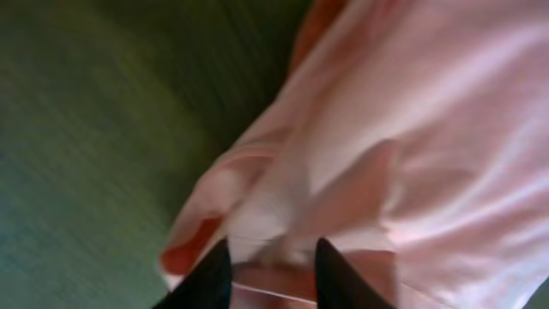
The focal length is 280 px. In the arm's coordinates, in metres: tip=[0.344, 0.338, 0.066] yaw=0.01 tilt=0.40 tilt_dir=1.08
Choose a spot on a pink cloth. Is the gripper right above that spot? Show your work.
Pink cloth: pixel (449, 142)
Where the gripper would land: (248, 196)
Offset right in the picture ≈ 0.074 m
Offset up in the picture ≈ 0.038 m
Picture right, in the arm's axes = (cos(yaw), sin(yaw)) = (cos(0.01), sin(0.01)) = (1.000, 0.010)
Picture up, in the arm's axes = (-sin(yaw), cos(yaw)) = (-0.010, 1.000)
Move = offset right × picture right + offset up × picture up = 0.074 × (1.000, 0.010) + 0.038 × (-0.010, 1.000) = (0.074, 0.039) m
Goal = tip + move = (0.344, 0.338) + (0.074, 0.039) = (0.418, 0.377) m
Length of the move = √(0.074² + 0.039²) = 0.084 m
Lined up (within 0.02 m)? 0.084 ≥ 0.02, so no
